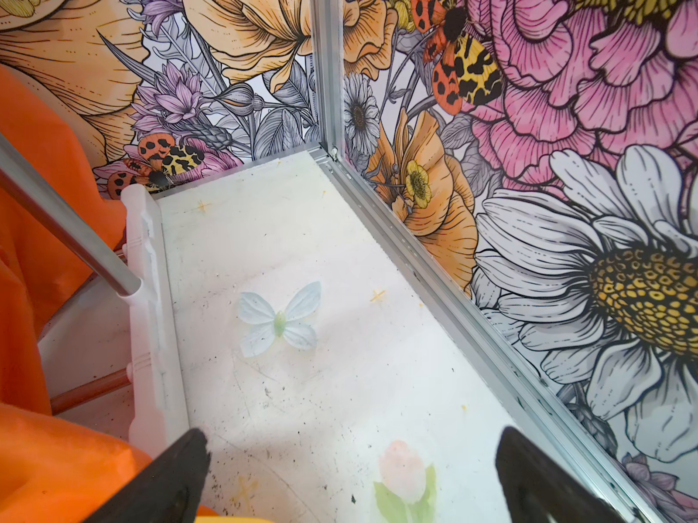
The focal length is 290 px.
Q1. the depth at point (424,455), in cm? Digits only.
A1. 26.8

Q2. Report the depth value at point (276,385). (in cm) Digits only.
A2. 30.5

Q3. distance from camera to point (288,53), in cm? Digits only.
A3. 47.4

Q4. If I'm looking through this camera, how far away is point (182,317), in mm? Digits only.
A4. 351

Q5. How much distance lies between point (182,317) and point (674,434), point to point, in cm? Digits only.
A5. 49.3

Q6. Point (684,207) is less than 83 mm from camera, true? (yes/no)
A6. no

